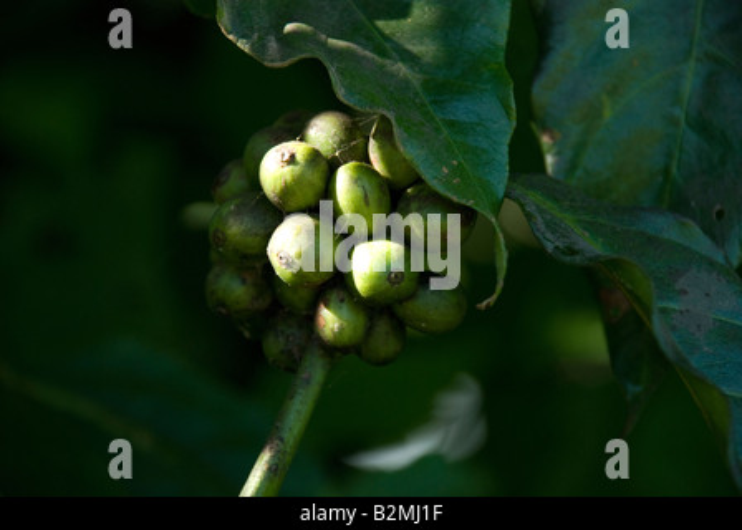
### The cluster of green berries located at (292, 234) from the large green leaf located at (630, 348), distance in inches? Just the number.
3.2

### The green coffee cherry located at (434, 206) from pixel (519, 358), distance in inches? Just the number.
6.0

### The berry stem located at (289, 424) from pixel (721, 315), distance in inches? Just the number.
3.3

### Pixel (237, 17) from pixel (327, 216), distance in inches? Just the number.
1.6

